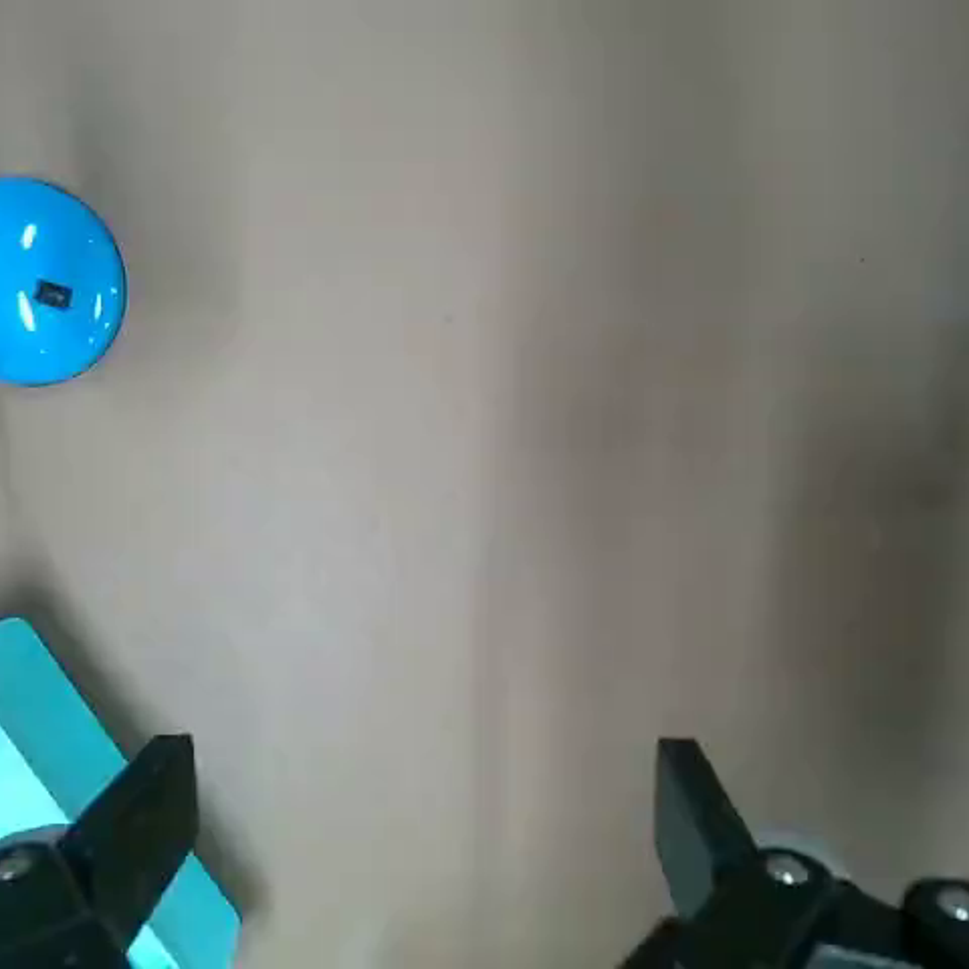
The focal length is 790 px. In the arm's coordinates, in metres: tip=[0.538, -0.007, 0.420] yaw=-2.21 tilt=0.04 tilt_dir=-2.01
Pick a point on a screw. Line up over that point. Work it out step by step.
Screw: pixel (955, 899)
Going straight down, the gripper lands at: (447, 496)
Offset right in the picture ≈ 0.062 m
Offset up in the picture ≈ 0.012 m (measured parallel to the ground, though from here the point appears below the landing spot)
Picture right, in the arm's axes = (cos(yaw), sin(yaw)) = (cos(-2.21), sin(-2.21)) = (-0.597, -0.803)
Picture up, in the arm's axes = (-sin(yaw), cos(yaw)) = (0.803, -0.597)
Move = offset right × picture right + offset up × picture up = 0.062 × (-0.597, -0.803) + 0.012 × (0.803, -0.597) = (-0.027, -0.057) m
Target = tip + move = (0.538, -0.007) + (-0.027, -0.057) = (0.511, -0.064) m
Length of the move = √((-0.027)² + (-0.057)²) = 0.063 m
Lined up before moving (within 0.02 m)? 0.063 ≥ 0.02, so no
